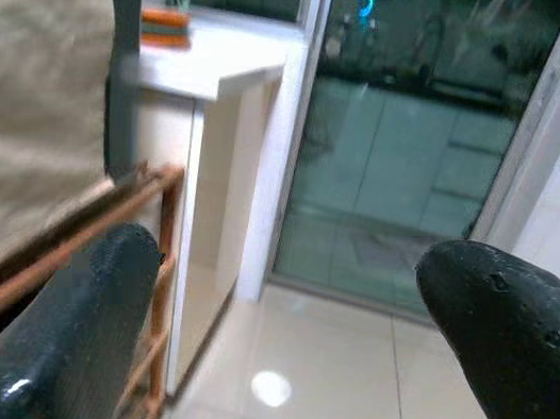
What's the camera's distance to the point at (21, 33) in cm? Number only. 32.0
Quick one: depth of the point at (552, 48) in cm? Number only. 101.7
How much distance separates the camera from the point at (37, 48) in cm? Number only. 33.9
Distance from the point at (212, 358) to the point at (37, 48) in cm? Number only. 88.0
